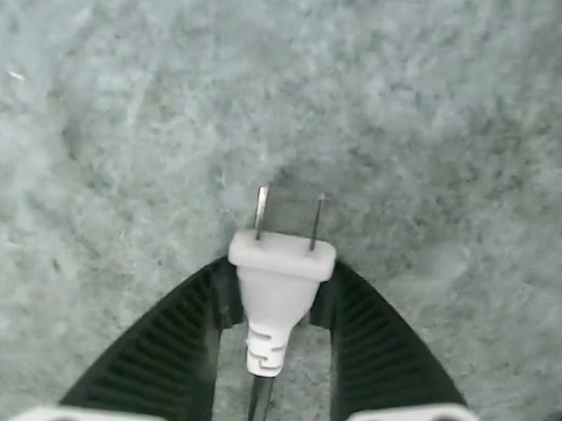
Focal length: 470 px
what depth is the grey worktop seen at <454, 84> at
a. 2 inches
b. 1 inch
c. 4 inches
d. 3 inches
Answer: c
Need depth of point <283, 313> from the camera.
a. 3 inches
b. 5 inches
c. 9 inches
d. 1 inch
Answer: b
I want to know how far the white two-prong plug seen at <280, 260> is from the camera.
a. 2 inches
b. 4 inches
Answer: b
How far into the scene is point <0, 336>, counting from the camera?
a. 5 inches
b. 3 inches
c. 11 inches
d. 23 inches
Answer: a
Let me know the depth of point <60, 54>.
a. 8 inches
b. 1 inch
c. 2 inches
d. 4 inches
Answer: d
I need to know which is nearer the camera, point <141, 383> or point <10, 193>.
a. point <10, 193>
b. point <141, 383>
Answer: b
